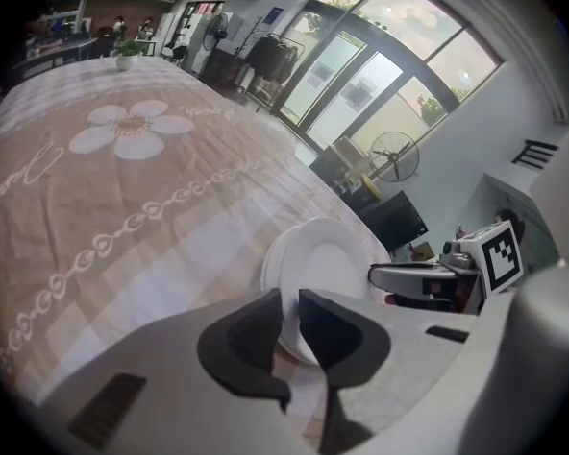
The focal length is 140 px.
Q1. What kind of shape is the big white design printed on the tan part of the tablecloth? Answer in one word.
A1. Flower

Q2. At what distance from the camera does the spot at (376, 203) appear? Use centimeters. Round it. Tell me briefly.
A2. Close to 195 centimetres.

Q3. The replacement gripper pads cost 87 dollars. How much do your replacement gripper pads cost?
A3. They cost 87 dollars.

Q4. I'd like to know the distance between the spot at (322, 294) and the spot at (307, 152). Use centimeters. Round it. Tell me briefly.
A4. It's about 297 centimetres.

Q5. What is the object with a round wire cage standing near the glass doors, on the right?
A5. A standing fan

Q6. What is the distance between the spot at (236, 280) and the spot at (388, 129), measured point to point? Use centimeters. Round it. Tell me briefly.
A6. Around 311 centimetres, point to point.

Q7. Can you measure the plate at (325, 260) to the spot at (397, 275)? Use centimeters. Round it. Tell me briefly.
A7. roughly 8 centimetres

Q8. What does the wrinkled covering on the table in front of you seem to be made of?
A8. Fabric or thin plastic

